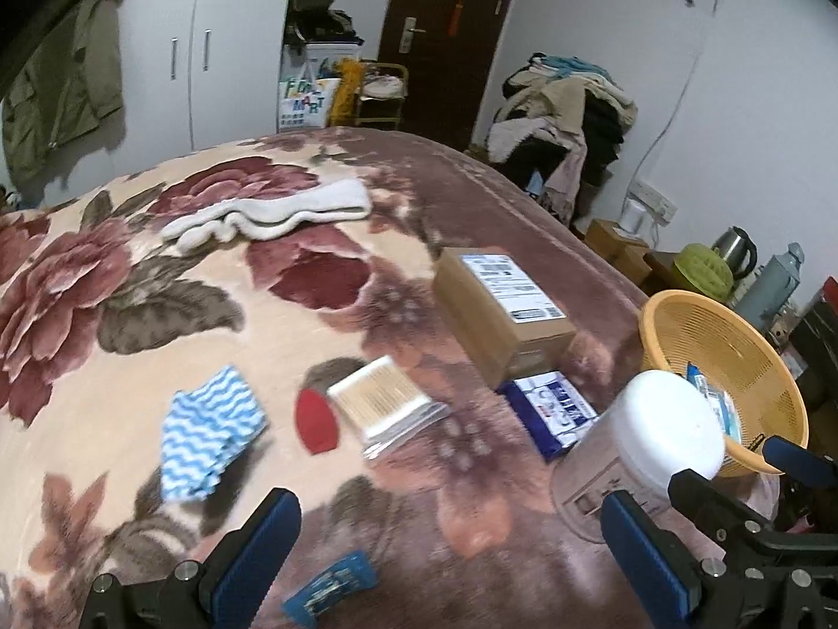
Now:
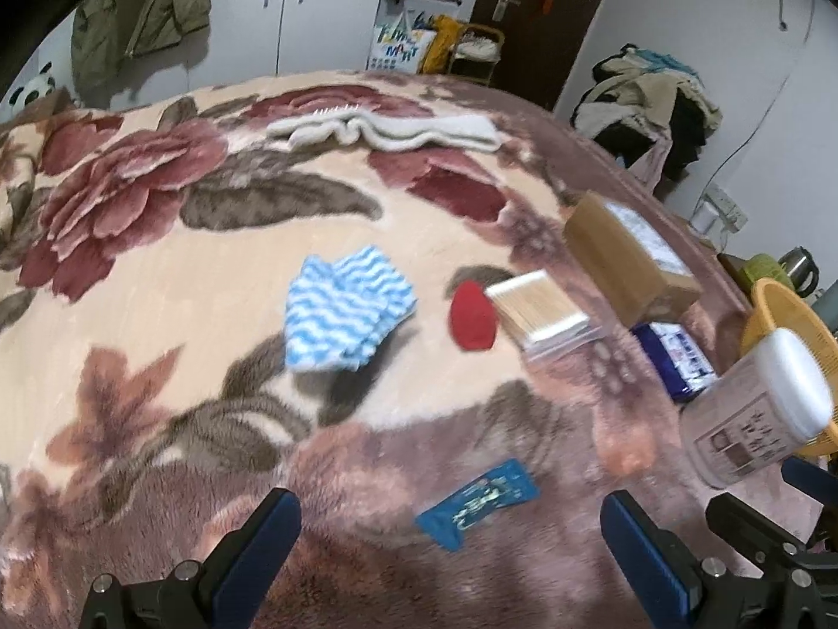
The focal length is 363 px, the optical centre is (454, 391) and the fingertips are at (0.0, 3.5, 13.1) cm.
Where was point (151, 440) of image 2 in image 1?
[96, 553]
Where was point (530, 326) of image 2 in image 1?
[366, 422]
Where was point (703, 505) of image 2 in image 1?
[577, 567]
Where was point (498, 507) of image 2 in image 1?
[346, 594]
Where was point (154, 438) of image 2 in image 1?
[97, 551]
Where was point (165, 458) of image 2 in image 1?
[106, 567]
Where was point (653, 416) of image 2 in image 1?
[511, 486]
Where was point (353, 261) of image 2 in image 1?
[215, 385]
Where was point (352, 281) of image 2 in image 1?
[212, 407]
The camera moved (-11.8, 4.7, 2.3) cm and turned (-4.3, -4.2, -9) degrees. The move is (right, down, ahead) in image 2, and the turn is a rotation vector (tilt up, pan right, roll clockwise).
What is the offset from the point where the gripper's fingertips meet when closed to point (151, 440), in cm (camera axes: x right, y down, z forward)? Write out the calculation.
Match in image 1: (96, 553)
Lens distortion: too large to triangulate
Depth ≈ 18.5 cm
Right of the camera ≈ -21.2 cm
Down from the camera ≈ 3.4 cm
Offset = (right, down, depth) − fingertips = (-21.2, 3.4, 18.5) − (0.0, 3.5, 13.1) = (-21.2, -0.1, 5.4) cm
Would the fingertips close on that exact spot? no
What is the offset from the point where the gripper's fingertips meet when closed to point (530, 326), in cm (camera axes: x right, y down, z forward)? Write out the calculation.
Match in image 1: (366, 422)
Lens distortion: small
Corrected for the turn = (366, 422) rotated by (4.3, 4.2, 9) degrees = (392, 383)
Shift in x = 392 − 530 = -138 px
Pixels from centre = 392 − 454 = -62 px
Depth = (focal length × move right − pixels from centre × move ahead) ÷ shift = (363 × (-11.8) − (-62) × 2.3) ÷ (-138) = (-4283.4 − (-142.6)) ÷ (-138) = -4140.8 ÷ (-138) = 30.0 cm
Right of the camera ≈ 6.4 cm
Down from the camera ≈ -5.5 cm
Offset = (right, down, depth) − fingertips = (6.4, -5.5, 30.0) − (0.0, 3.5, 13.1) = (6.4, -9.0, 16.9) cm
Would the fingertips close on that exact spot? no
